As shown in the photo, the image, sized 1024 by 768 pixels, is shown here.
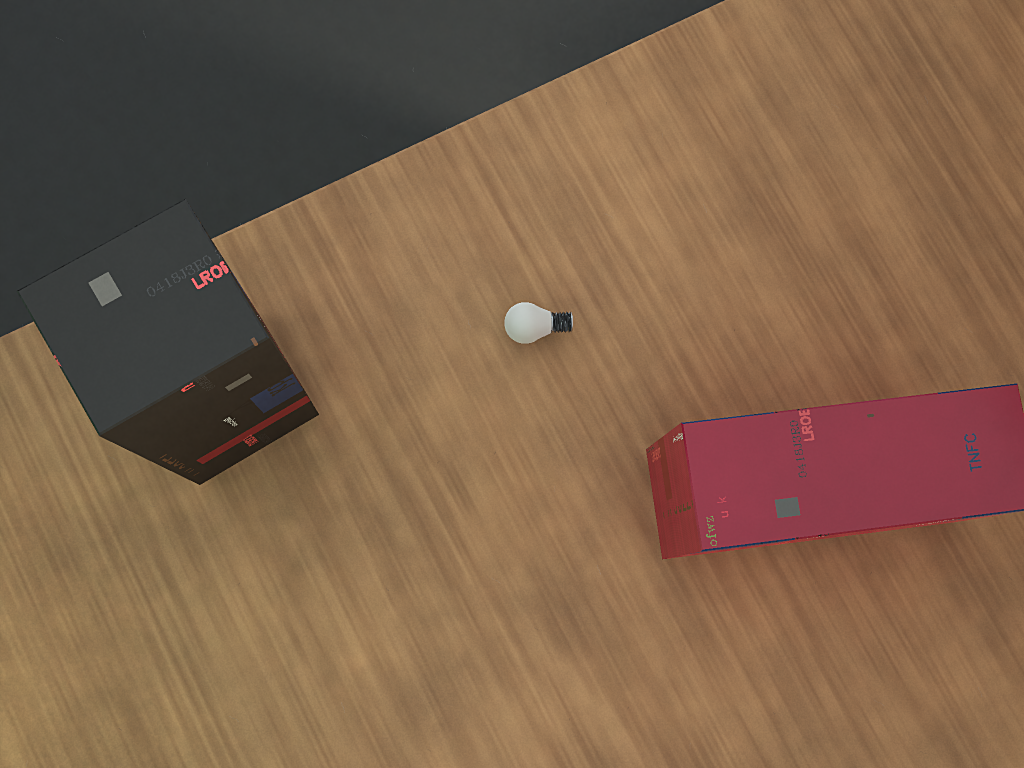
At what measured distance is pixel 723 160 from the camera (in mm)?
670

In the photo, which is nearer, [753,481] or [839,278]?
[753,481]

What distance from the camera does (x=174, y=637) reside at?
60.2 cm

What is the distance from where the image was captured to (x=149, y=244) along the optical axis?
17.70 inches

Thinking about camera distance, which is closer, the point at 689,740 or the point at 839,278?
the point at 689,740

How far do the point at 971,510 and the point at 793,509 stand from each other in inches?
3.34

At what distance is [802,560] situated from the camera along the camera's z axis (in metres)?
0.629

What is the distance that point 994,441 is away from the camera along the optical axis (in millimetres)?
548

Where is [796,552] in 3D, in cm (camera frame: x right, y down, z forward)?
(15.5, 9.2, 62.9)

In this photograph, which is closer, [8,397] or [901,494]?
[901,494]

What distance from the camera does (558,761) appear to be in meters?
0.601

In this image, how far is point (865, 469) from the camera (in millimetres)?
542

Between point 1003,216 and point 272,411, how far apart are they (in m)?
0.434

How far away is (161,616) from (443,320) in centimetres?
21.8

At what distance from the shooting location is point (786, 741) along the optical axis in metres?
0.610

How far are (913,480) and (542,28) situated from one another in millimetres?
1116

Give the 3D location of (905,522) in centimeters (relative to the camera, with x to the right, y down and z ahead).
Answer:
(18.4, 6.5, 53.8)
